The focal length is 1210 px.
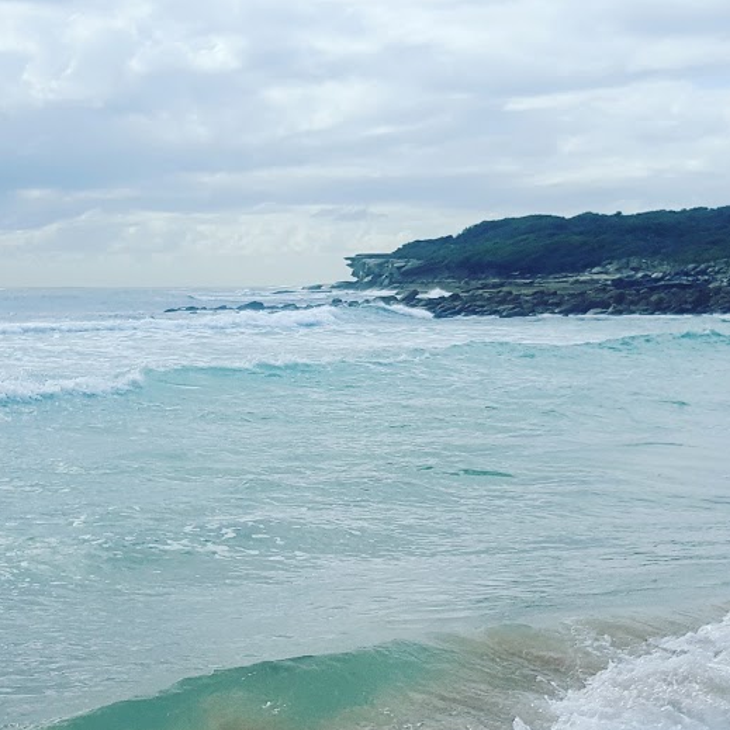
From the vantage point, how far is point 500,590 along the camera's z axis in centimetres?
781

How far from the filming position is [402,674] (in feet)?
19.9

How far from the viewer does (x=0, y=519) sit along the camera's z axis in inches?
396

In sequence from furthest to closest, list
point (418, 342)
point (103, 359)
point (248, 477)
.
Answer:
1. point (418, 342)
2. point (103, 359)
3. point (248, 477)

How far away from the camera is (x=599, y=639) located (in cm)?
682

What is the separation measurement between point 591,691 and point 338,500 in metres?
5.20

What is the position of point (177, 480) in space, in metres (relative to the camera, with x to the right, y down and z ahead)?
(-1.89, 1.16, 12.09)

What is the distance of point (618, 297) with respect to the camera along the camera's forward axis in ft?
200

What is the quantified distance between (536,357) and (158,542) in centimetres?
2287

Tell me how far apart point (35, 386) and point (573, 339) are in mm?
21500

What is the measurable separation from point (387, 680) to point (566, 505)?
511 cm

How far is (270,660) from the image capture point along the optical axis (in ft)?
20.1

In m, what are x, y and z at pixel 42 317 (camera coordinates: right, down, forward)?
(-19.81, -2.93, 73.56)

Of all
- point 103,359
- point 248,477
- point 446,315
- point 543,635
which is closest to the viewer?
point 543,635

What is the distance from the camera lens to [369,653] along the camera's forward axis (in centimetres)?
627

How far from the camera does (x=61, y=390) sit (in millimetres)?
21669

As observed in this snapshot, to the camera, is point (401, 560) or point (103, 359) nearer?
point (401, 560)

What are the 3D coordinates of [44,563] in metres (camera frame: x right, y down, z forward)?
(-2.29, 1.42, 8.49)

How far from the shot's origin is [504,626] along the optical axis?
6.95m

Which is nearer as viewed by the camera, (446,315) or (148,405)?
(148,405)

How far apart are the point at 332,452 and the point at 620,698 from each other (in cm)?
854

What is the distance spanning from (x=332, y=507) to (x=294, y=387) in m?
12.5

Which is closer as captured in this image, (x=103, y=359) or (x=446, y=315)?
(x=103, y=359)
